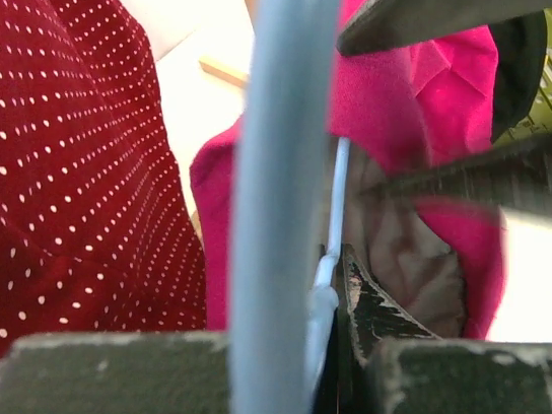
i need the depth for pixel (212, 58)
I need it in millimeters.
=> 616 mm
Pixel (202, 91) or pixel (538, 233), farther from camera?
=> pixel (202, 91)
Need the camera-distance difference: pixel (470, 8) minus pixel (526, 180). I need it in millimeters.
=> 25 mm
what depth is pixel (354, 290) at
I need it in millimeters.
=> 98 mm
